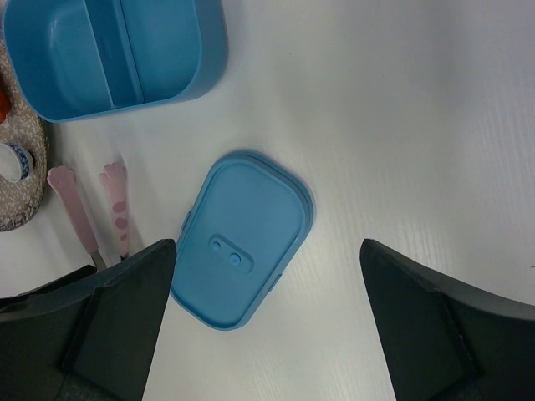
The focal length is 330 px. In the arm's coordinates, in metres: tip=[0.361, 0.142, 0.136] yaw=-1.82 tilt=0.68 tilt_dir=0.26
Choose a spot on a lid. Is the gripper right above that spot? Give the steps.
Lid: at (247, 223)
Spot straight below the gripper: (325, 186)
Gap right in the image ≈ -0.066 m
Gap up in the image ≈ -0.037 m
Image right, in the arm's axes = (cos(yaw), sin(yaw)) = (cos(-1.82), sin(-1.82)) = (-0.247, -0.969)
Image up, in the arm's axes = (-sin(yaw), cos(yaw)) = (0.969, -0.247)
Move = gap right * image right + gap up * image up = -0.066 * (-0.247, -0.969) + (-0.037) * (0.969, -0.247) = (-0.020, 0.073) m
Goal = tip + move = (0.361, 0.142) + (-0.020, 0.073) = (0.341, 0.215) m
Length of the move = sqrt((-0.020)^2 + 0.073^2) = 0.076 m
Lined up (within 0.02 m)? 0.076 >= 0.02, so no
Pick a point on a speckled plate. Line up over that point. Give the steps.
Speckled plate: at (22, 129)
Spot straight below the gripper: (325, 186)
Gap right in the image ≈ -0.325 m
Gap up in the image ≈ 0.040 m
Image right, in the arm's axes = (cos(yaw), sin(yaw)) = (cos(-1.82), sin(-1.82)) = (-0.247, -0.969)
Image up, in the arm's axes = (-sin(yaw), cos(yaw)) = (0.969, -0.247)
Move = gap right * image right + gap up * image up = -0.325 * (-0.247, -0.969) + 0.040 * (0.969, -0.247) = (0.119, 0.305) m
Goal = tip + move = (0.361, 0.142) + (0.119, 0.305) = (0.480, 0.447) m
Length of the move = sqrt(0.119^2 + 0.305^2) = 0.327 m
Already lined up (within 0.02 m)? 0.327 >= 0.02, so no
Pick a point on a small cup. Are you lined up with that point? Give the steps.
Small cup: at (19, 158)
Spot straight below the gripper: (325, 186)
Gap right in the image ≈ -0.307 m
Gap up in the image ≈ 0.013 m
Image right, in the arm's axes = (cos(yaw), sin(yaw)) = (cos(-1.82), sin(-1.82)) = (-0.247, -0.969)
Image up, in the arm's axes = (-sin(yaw), cos(yaw)) = (0.969, -0.247)
Move = gap right * image right + gap up * image up = -0.307 * (-0.247, -0.969) + 0.013 * (0.969, -0.247) = (0.088, 0.294) m
Goal = tip + move = (0.361, 0.142) + (0.088, 0.294) = (0.449, 0.436) m
Length of the move = sqrt(0.088^2 + 0.294^2) = 0.307 m
Lined up (within 0.02 m)? 0.307 >= 0.02, so no
